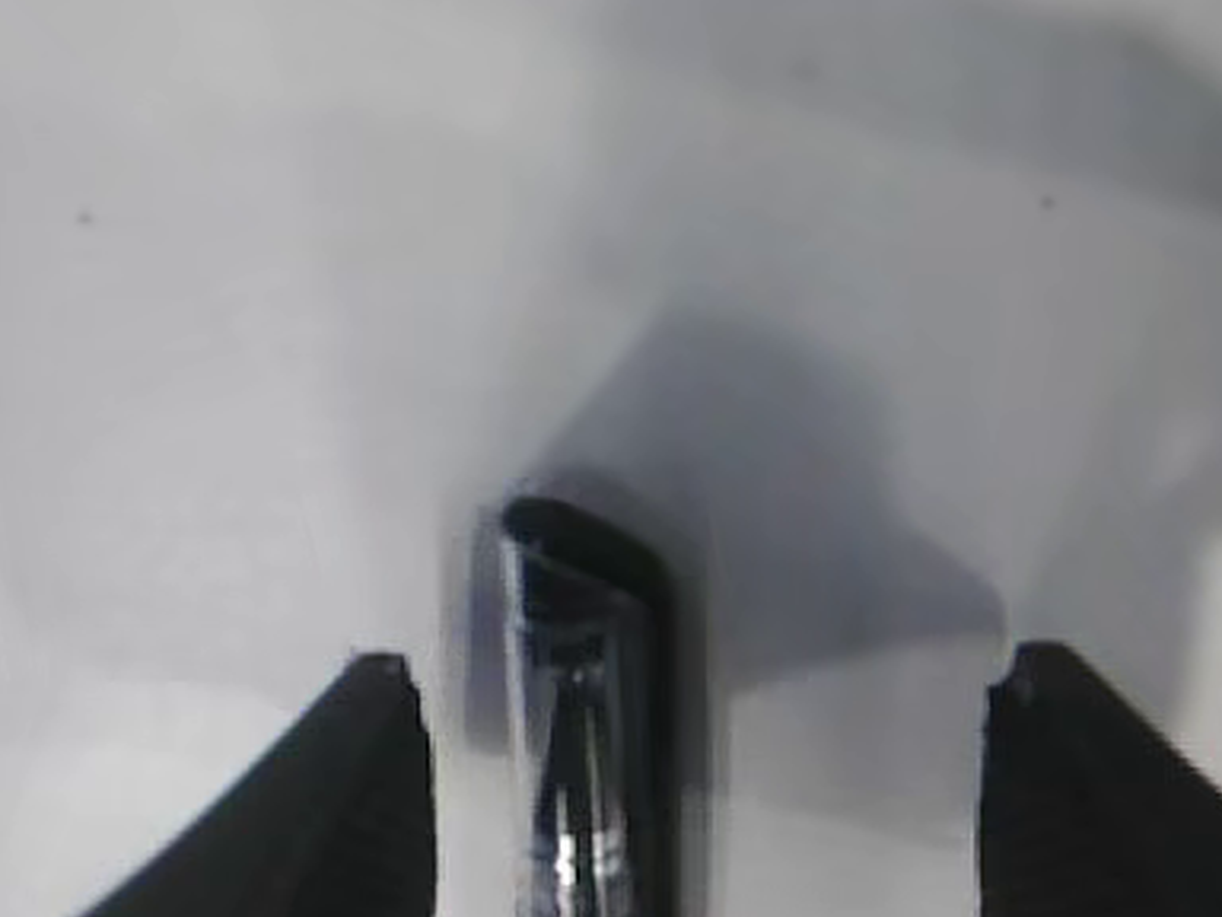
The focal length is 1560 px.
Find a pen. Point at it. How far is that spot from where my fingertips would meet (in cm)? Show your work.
Where the fingertips would meet: pixel (697, 693), depth ≈ 12.1 cm
Pen: pixel (590, 593), depth ≈ 11.7 cm
Forward = object depth - fingertip depth = 11.7 - 12.1 = -0.4 cm
Right of the fingertips ≈ -0.8 cm
Down from the fingertips ≈ -0.8 cm
Straight-line distance = √(forward² + right² + down²) = √((-0.4)² + (-0.8)² + (-0.8)²) = 1.2 cm
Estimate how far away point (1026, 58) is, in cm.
10.9
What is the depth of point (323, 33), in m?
0.116
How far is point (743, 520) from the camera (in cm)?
12.2
